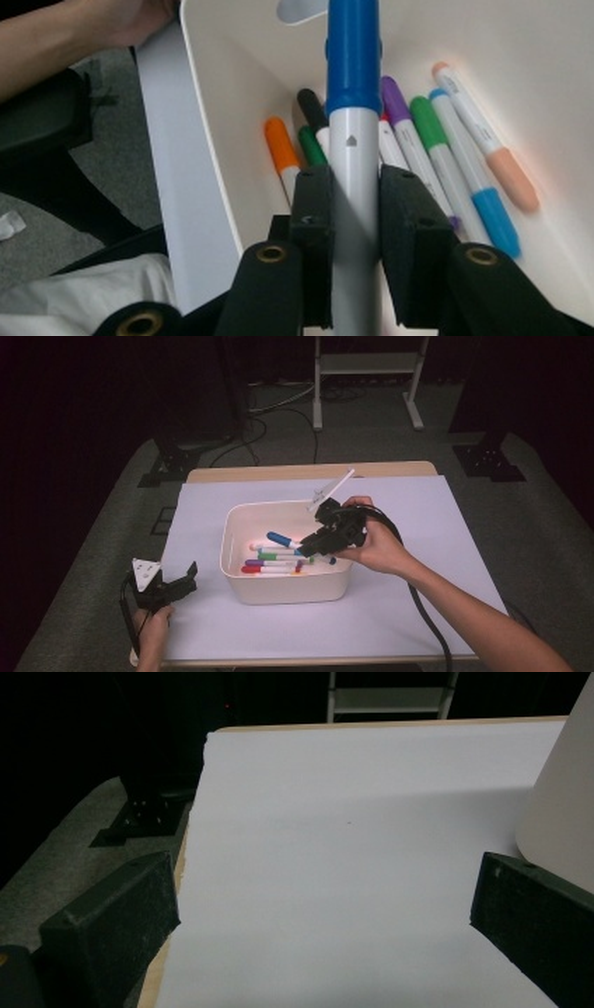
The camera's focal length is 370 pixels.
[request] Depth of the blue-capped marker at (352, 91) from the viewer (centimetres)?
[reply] 10.5 cm
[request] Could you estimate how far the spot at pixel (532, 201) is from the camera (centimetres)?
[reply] 23.5 cm
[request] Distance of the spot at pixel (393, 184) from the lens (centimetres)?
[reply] 9.0 cm
